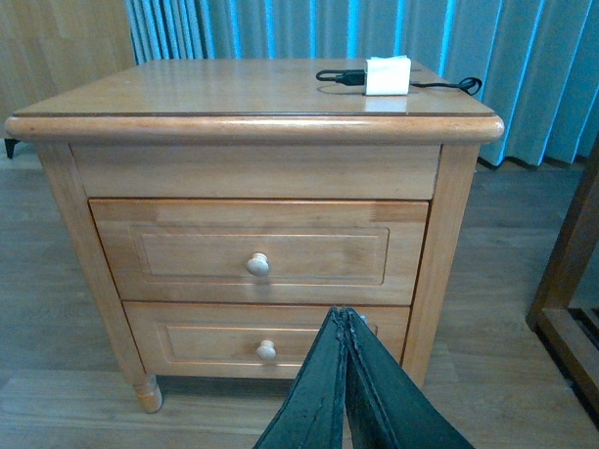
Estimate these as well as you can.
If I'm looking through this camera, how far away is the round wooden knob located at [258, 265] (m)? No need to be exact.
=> ~0.44m.
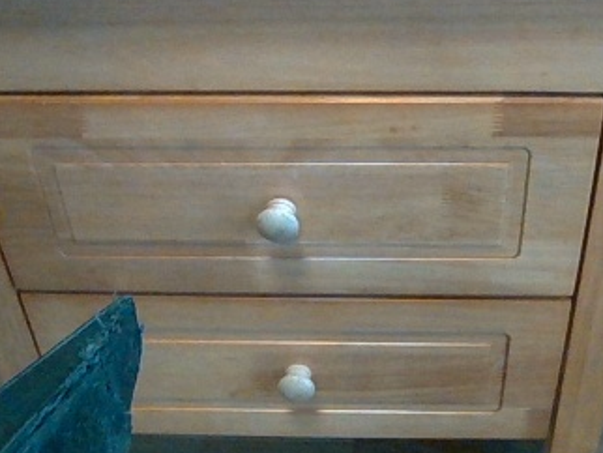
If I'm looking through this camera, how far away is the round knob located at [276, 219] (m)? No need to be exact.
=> ~0.44m.
